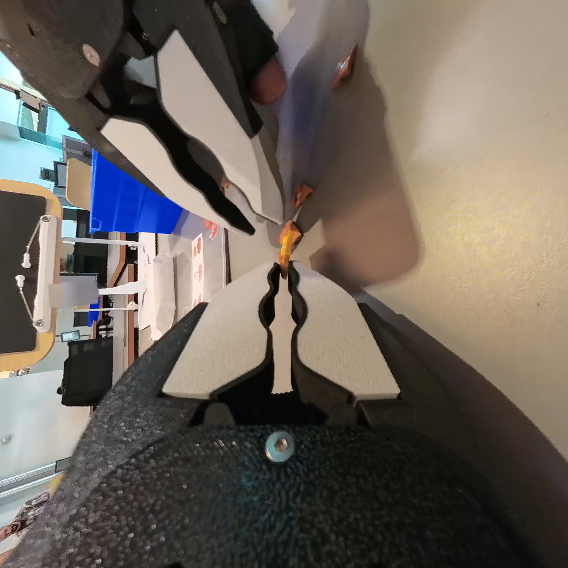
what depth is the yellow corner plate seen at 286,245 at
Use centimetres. That's 12.4cm.
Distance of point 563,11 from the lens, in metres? Roughly 0.073m.
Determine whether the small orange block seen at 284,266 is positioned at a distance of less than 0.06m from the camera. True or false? False.
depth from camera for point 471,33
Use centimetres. Its depth is about 9.1cm.
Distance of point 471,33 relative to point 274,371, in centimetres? About 19.4cm apart.
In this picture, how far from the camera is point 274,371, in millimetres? 171mm from the camera.
